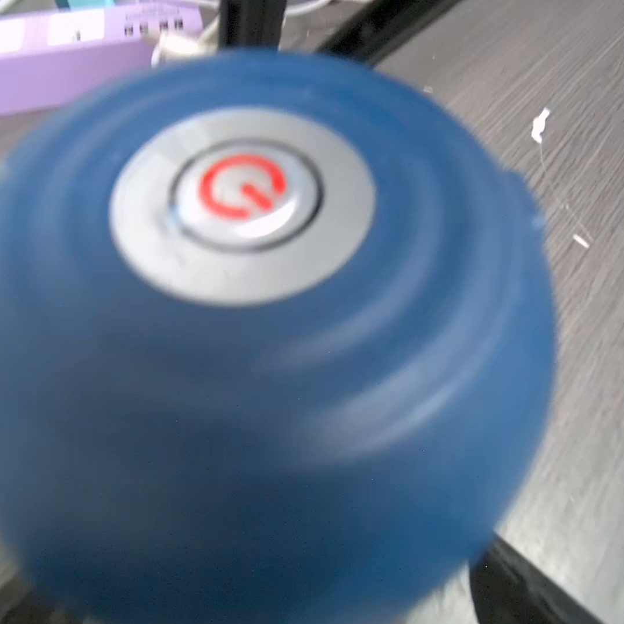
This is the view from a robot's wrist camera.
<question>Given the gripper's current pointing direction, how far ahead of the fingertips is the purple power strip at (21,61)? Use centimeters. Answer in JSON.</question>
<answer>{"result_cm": 21.2}</answer>
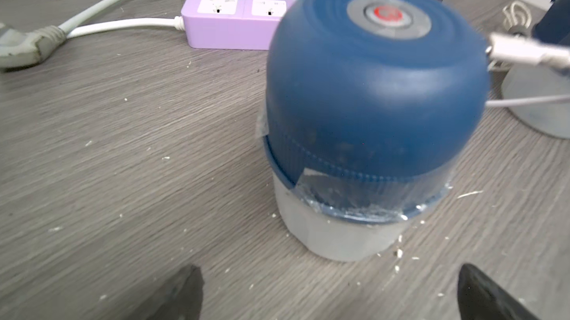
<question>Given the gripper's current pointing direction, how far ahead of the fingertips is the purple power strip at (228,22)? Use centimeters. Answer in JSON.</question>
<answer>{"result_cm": 20.3}</answer>
